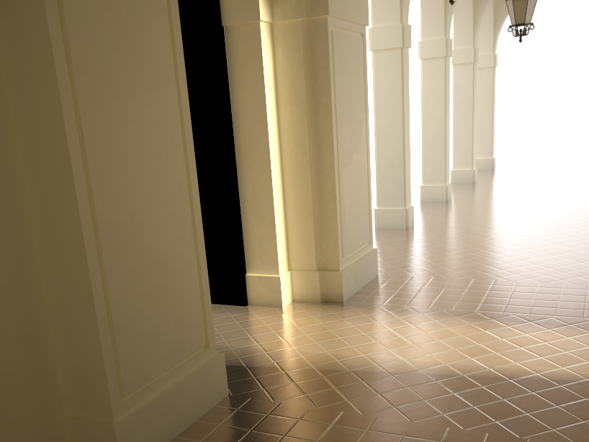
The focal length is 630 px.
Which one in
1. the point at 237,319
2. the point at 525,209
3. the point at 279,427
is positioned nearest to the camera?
the point at 279,427

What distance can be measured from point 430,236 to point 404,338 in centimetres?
575

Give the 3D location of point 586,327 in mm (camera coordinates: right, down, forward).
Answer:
(3225, 1170, 6883)

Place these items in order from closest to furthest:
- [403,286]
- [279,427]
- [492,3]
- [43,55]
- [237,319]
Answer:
[43,55]
[279,427]
[237,319]
[403,286]
[492,3]

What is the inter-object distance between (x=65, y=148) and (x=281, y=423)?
2727 mm

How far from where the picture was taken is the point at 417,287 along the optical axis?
8.89 metres

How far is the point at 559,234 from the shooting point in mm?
11761

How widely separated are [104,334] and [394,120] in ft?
32.0

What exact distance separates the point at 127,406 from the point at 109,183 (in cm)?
163

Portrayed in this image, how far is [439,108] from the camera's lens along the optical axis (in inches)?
647

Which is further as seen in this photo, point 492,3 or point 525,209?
point 492,3

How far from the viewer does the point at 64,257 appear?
170 inches

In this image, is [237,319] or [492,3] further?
[492,3]

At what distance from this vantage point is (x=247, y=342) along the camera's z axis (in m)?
7.13

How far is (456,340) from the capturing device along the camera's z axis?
6758 mm

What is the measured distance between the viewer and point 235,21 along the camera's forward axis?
7.94 metres

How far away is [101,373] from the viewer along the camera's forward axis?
438cm

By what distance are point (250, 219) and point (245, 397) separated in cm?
317

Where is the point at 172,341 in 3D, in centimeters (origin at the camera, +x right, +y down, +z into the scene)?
(-100, 98, 506)

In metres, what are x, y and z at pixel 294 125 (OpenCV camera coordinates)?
(0.00, -1.20, 8.23)

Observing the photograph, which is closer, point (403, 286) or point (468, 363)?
point (468, 363)

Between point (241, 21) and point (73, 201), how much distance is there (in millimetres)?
4425

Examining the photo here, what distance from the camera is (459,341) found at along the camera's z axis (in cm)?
671
